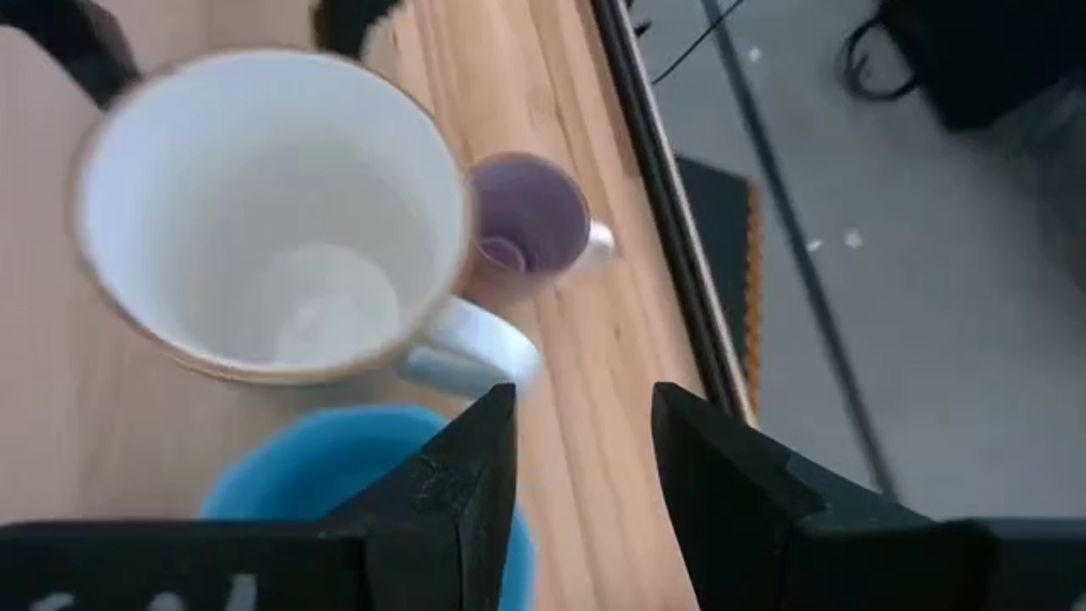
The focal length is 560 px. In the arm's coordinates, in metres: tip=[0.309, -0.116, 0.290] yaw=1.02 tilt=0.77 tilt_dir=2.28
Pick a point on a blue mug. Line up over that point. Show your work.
Blue mug: at (345, 443)
Spot straight below the gripper: (429, 487)
Gap right in the image ≈ -0.048 m
Gap up in the image ≈ 0.000 m
Image right, in the arm's axes = (cos(yaw), sin(yaw)) = (cos(1.02), sin(1.02)) = (0.523, 0.852)
Image up, in the arm's axes = (-sin(yaw), cos(yaw)) = (-0.852, 0.523)
Move = gap right × image right + gap up × image up = -0.048 × (0.523, 0.852) + 0.000 × (-0.852, 0.523) = (-0.025, -0.041) m
Target = tip + move = (0.309, -0.116) + (-0.025, -0.041) = (0.284, -0.157) m
Distance to move = √((-0.025)² + (-0.041)²) = 0.048 m
Lined up already (within 0.02 m)? 0.048 ≥ 0.02, so no
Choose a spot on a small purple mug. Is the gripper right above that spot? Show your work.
Small purple mug: at (540, 236)
Spot straight below the gripper: (429, 487)
Gap right in the image ≈ 0.063 m
Gap up in the image ≈ 0.176 m
Image right, in the arm's axes = (cos(yaw), sin(yaw)) = (cos(1.02), sin(1.02)) = (0.523, 0.852)
Image up, in the arm's axes = (-sin(yaw), cos(yaw)) = (-0.852, 0.523)
Move = gap right × image right + gap up × image up = 0.063 × (0.523, 0.852) + 0.176 × (-0.852, 0.523) = (-0.117, 0.146) m
Target = tip + move = (0.309, -0.116) + (-0.117, 0.146) = (0.192, 0.030) m
Distance to move = √((-0.117)² + 0.146²) = 0.187 m
Lined up (within 0.02 m)? 0.187 ≥ 0.02, so no
